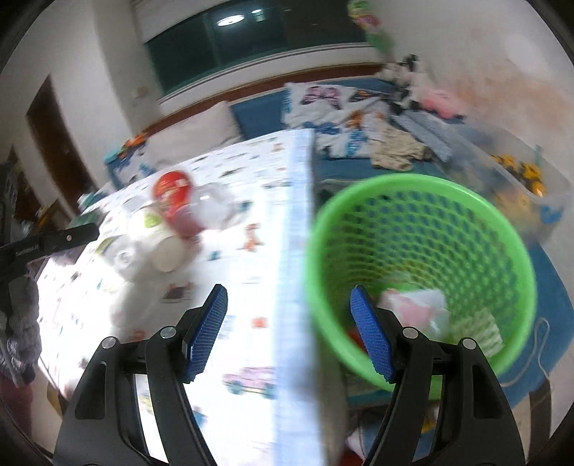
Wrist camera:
### Say the depth of the surface at (282, 294). No need to be exact. Tell me briefly.
Maybe 20 cm.

### If you stretched a string from the surface at (434, 165) straight to the surface at (282, 294), how long would it be? No need to be exact. Tell me briefly.
About 95 cm, straight-line.

### Which one's nearer, the surface at (384, 84) or the surface at (171, 196)? Answer in a sentence.
The surface at (171, 196) is nearer.

### Looking at this photo, is the surface at (434, 165) farther from the camera than the surface at (272, 195)? Write 1 for yes and 0 for no.
1

### So how far is the surface at (272, 195) from the surface at (384, 84)? No need to be exact. Answer in a sentence.
The distance is about 121 cm.

### Straight-line distance, the surface at (171, 196) to the surface at (287, 165)? No need to be exact. Tell me briefly.
Best guess: 21 cm.

### Check which of the surface at (419, 177) and the surface at (287, 165) is farther from the camera. Tell me briefly.
Farther: the surface at (287, 165)

